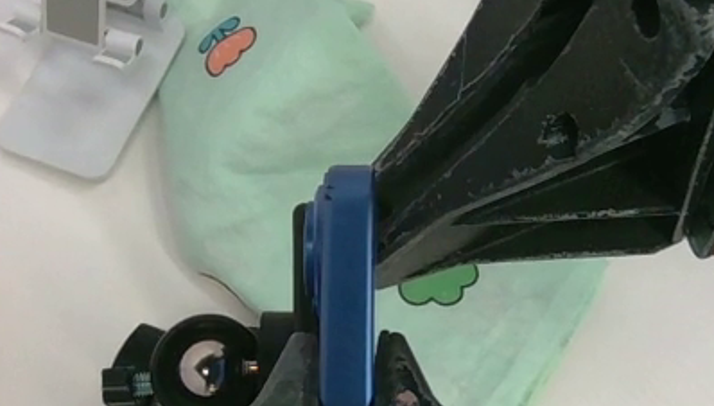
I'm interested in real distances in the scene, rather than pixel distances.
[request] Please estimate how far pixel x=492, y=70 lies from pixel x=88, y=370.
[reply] 28.6 cm
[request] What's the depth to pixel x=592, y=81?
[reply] 12.7 cm
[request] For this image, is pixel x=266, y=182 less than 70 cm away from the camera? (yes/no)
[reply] yes
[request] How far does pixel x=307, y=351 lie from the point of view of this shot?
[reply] 12.8 cm
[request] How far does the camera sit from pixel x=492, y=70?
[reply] 15.3 cm
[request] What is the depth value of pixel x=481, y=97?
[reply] 15.6 cm
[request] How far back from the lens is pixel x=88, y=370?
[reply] 36.8 cm
